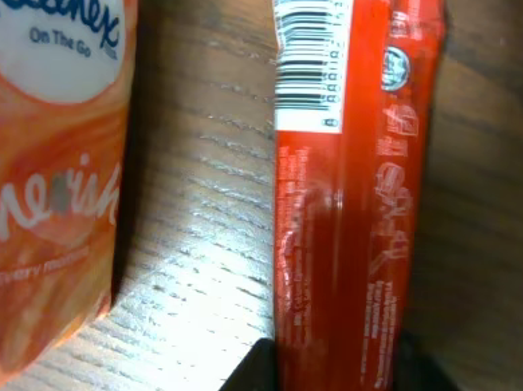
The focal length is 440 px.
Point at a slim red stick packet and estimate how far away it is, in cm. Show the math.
Position in the image: (360, 23)
Edge pixels: (276, 215), (415, 215)
Span in pixels = 415 - 276 = 139 px
True span ≈ 2.7 cm
Depth = focal length · true span / span in pixels = 440 · 2.7 / 139 = 8.5 cm
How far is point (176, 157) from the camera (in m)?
0.10
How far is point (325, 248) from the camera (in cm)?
8.4
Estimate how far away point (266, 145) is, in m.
0.09
